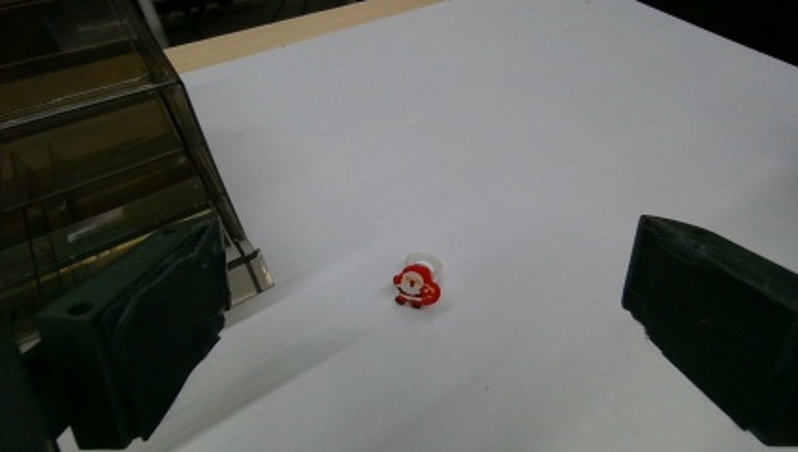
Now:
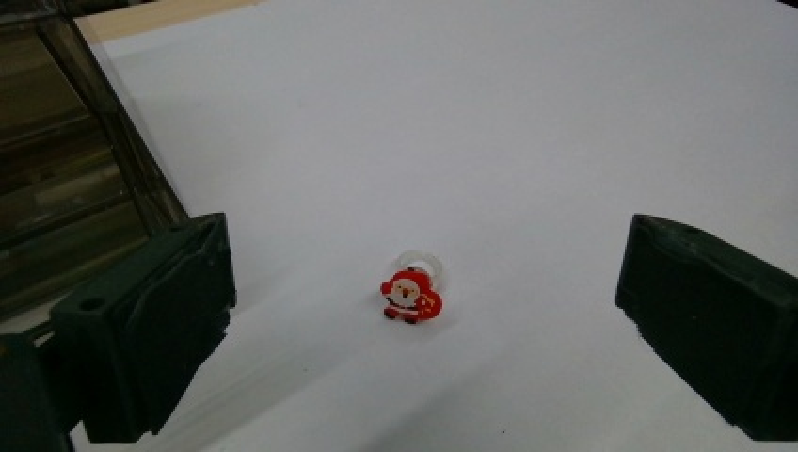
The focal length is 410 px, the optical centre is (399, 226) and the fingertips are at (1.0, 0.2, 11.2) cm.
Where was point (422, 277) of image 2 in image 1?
[425, 271]
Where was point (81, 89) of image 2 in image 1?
[180, 129]
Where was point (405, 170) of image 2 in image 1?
[413, 187]
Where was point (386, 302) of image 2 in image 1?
[397, 290]
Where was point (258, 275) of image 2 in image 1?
[295, 271]
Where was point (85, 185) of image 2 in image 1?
[168, 200]
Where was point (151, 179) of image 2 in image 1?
[216, 194]
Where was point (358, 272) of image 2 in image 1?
[375, 267]
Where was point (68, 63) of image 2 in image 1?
[175, 112]
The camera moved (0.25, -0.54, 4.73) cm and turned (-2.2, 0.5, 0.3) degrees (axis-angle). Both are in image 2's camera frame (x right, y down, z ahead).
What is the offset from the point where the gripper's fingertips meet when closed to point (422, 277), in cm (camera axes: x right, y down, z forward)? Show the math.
Same point in image 1: (425, 271)
Lens distortion: small
With the camera's turn undone = (425, 271) rotated by (2.2, -0.5, -0.3) degrees = (422, 255)
Disparity in y = 255 - 277 = -22 px
Pixels from centre = 255 - 226 = 29 px
Depth = (focal length * move down - pixels from centre * move ahead) / disparity = (410 * (-0.54) - 29 * 4.73) / (-22) = (-221.4 - 137.17) / (-22) = -358.57 / (-22) = 16.3 cm
Right of the camera = (x - centre x) * depth / focal length = (422 - 399) * 16.3 / 410 = 0.9 cm
Down from the camera = (y - centre y) * depth / focal length = (277 - 226) * 16.3 / 410 = 2.0 cm
From the fingertips = (right, down, depth) - fingertips = (0.9, 2.0, 16.3) - (1.0, 0.2, 11.2) = (-0.1, 1.8, 5.1) cm
Would the fingertips close on that exact spot? no
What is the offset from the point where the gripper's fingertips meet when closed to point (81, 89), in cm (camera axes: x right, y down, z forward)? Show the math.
Same point in image 1: (180, 129)
Lens distortion: small
With the camera's turn undone = (180, 129) rotated by (2.2, -0.5, -0.3) degrees = (173, 113)
Disparity in x = 173 - 81 = 92 px
Pixels from centre = 173 - 399 = -226 px
Depth = (focal length * move right - pixels from centre * move ahead) / disparity = (410 * 0.25 - (-226) * 4.73) / 92 = (102.5 - (-1068.98)) / 92 = 1171.48 / 92 = 12.7 cm
Right of the camera ~ -10.0 cm
Down from the camera ~ -4.3 cm
From the fingertips = (right, down, depth) - fingertips = (-10.0, -4.3, 12.7) - (1.0, 0.2, 11.2) = (-11.0, -4.5, 1.5) cm
Would the fingertips close on that exact spot? no
